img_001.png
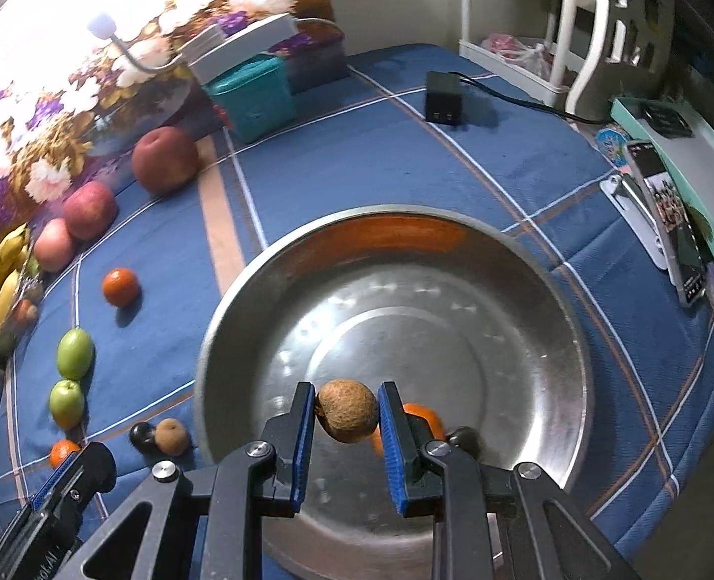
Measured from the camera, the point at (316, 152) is 0.28 m away.
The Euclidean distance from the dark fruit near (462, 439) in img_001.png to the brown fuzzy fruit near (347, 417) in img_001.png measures 0.08 m.
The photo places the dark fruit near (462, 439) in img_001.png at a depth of 0.14 m.
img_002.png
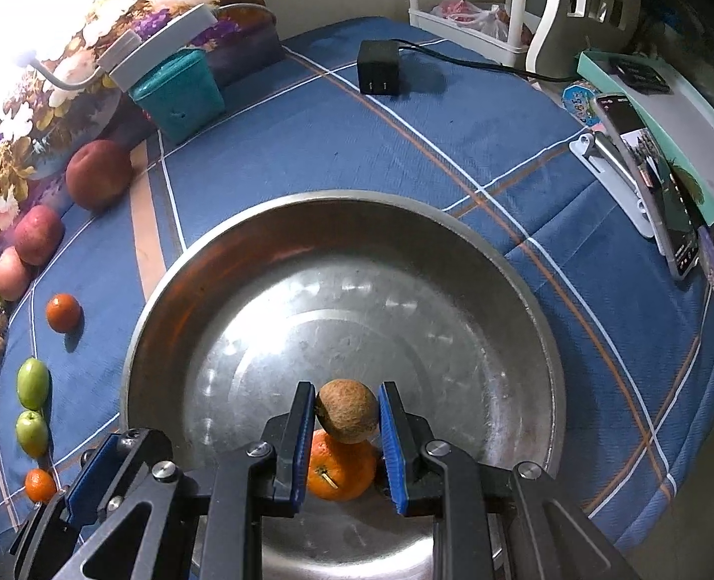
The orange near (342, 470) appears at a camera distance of 0.11 m.
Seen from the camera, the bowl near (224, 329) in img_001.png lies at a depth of 0.17 m.
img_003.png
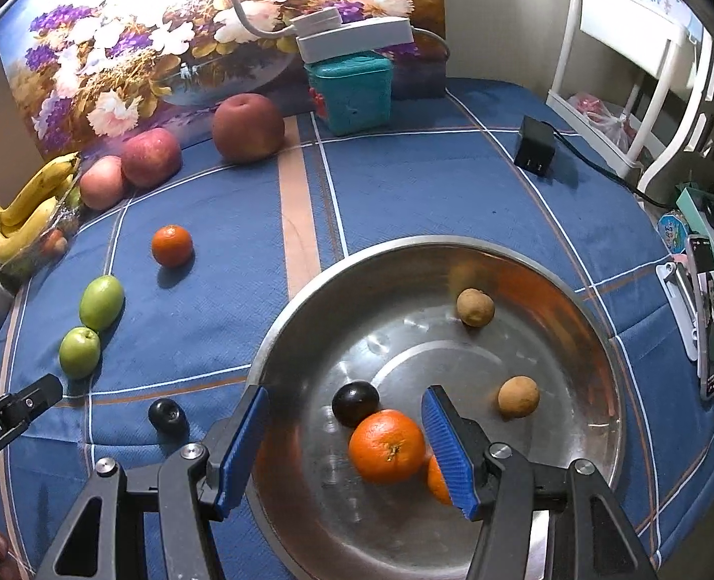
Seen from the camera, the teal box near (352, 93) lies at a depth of 0.26 m.
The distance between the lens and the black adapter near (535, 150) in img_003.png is 0.25 m.
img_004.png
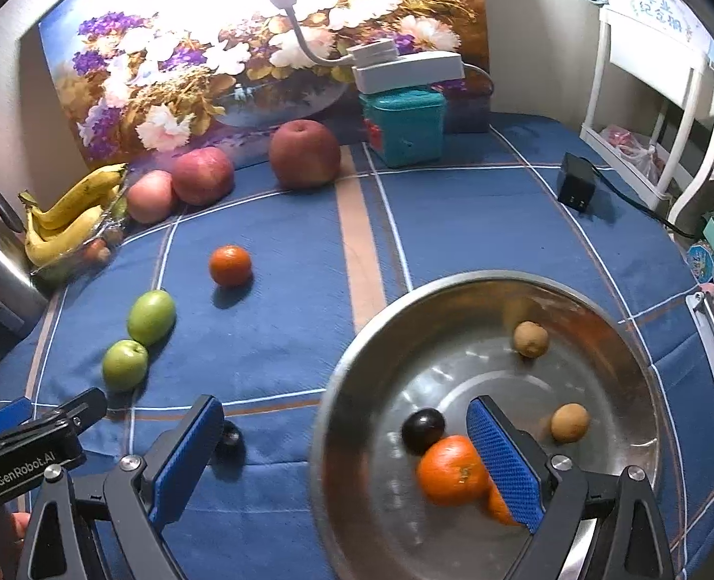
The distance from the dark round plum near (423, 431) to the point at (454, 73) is 0.33 m.
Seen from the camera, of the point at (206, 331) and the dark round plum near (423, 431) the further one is the point at (206, 331).
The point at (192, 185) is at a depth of 0.30 m.
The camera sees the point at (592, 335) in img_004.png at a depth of 0.17 m.
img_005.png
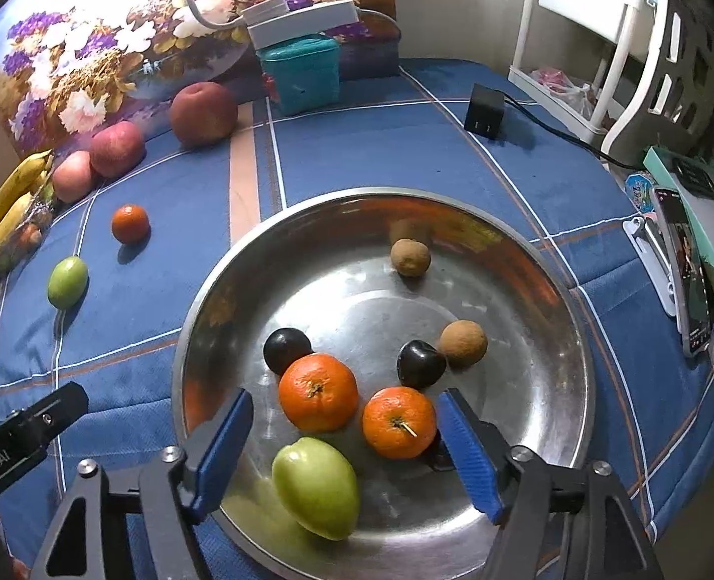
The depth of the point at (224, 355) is 0.16 m.
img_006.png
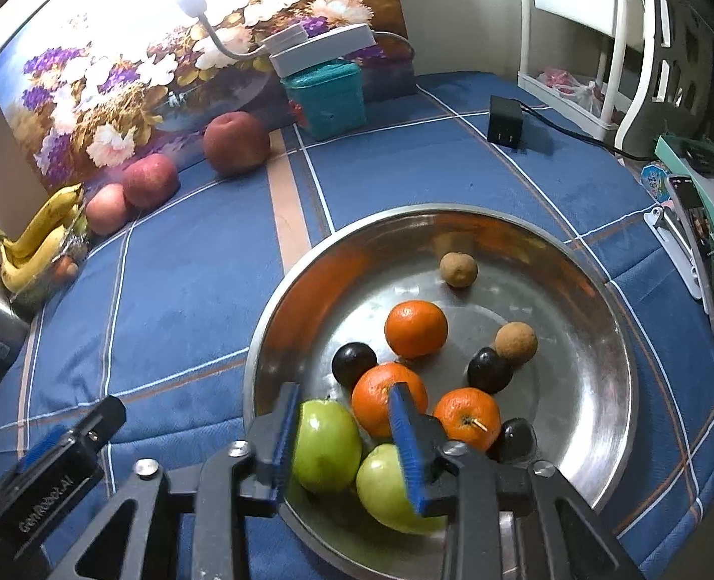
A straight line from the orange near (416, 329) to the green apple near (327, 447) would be 0.08 m long.
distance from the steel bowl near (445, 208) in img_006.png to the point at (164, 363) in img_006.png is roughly 0.24 m
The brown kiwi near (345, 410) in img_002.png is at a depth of 0.10 m.
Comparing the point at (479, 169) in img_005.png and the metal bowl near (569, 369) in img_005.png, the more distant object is the point at (479, 169) in img_005.png.
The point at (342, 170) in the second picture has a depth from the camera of 0.21 m.
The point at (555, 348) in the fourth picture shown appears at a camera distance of 0.19 m.
